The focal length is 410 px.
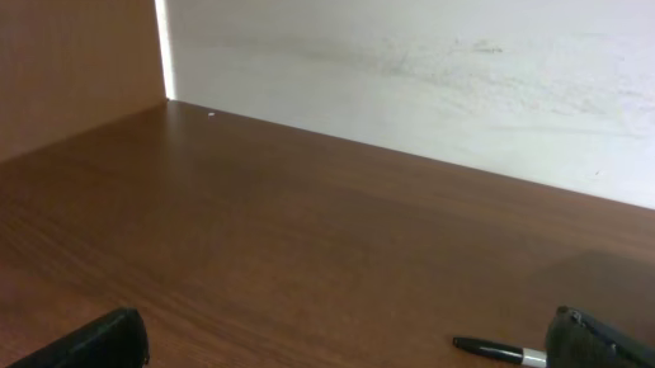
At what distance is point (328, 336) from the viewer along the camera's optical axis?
318 millimetres

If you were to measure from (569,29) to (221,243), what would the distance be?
0.475 meters

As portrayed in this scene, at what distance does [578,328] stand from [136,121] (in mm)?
702

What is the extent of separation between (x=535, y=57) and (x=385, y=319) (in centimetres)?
39.0

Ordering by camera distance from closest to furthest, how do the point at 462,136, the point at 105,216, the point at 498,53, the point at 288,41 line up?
the point at 105,216, the point at 498,53, the point at 462,136, the point at 288,41

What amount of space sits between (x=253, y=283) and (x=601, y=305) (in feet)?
1.044

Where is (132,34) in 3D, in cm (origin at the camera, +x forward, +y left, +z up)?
(66.7, 30.8, 23.7)

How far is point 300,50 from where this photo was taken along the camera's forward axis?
63.0cm

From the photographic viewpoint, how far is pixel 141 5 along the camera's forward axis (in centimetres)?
67.1

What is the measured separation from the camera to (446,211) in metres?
0.492

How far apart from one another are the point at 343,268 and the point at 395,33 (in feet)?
1.139

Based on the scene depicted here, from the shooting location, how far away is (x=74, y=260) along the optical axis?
0.378m

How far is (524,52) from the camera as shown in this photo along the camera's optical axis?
513 millimetres

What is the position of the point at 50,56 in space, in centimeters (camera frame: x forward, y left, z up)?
(55.5, 36.2, 16.7)

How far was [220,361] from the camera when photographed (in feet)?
0.970

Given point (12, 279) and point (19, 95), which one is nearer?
point (12, 279)

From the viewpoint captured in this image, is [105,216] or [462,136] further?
[462,136]

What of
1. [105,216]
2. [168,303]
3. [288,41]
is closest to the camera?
[168,303]

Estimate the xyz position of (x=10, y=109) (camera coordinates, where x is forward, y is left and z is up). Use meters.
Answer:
(0.525, 0.388, 0.091)

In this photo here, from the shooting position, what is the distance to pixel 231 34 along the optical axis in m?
0.666

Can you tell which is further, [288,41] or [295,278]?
[288,41]

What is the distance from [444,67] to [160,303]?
450 millimetres

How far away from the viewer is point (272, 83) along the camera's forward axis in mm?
674
